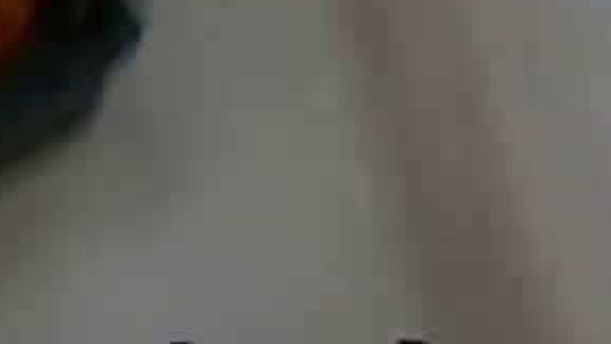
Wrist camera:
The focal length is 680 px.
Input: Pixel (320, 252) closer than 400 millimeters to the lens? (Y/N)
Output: Y
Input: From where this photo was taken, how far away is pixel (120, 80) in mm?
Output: approximately 174 millimeters
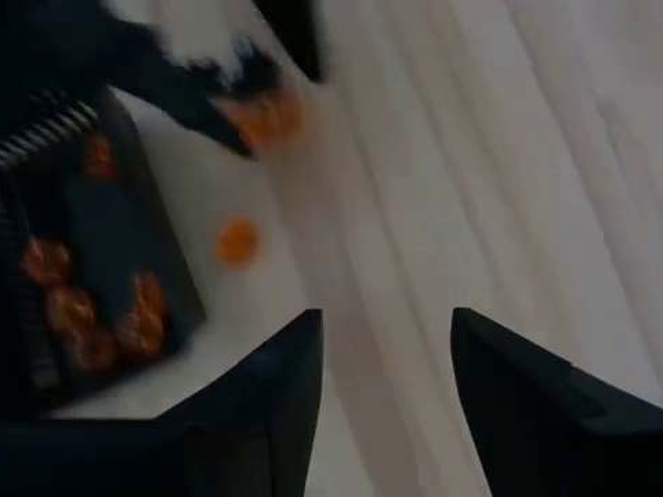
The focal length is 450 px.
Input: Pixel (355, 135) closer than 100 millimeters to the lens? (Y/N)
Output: N
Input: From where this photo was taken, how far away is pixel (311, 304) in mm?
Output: approximately 227 millimeters
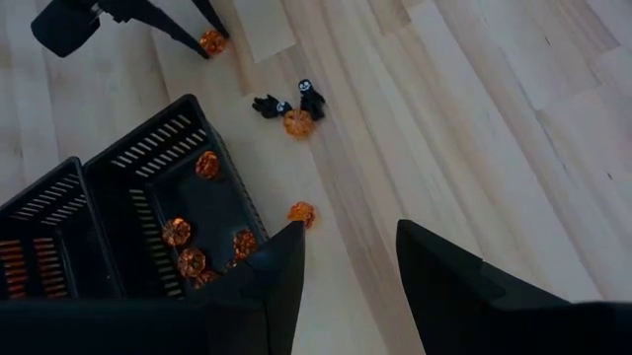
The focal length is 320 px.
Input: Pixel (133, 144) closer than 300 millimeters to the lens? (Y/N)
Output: Y
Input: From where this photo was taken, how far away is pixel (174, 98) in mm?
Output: approximately 311 millimeters
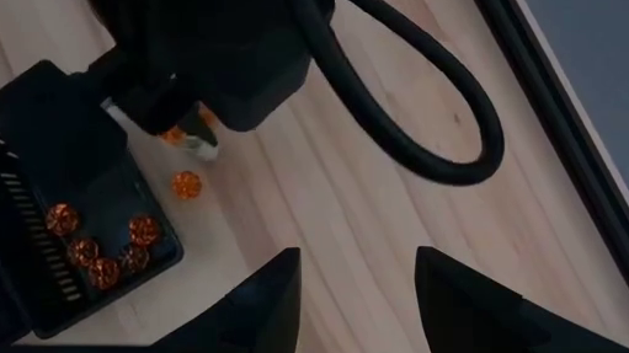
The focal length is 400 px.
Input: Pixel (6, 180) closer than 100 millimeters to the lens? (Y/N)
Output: N
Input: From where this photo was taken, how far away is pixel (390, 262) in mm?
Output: approximately 324 millimeters
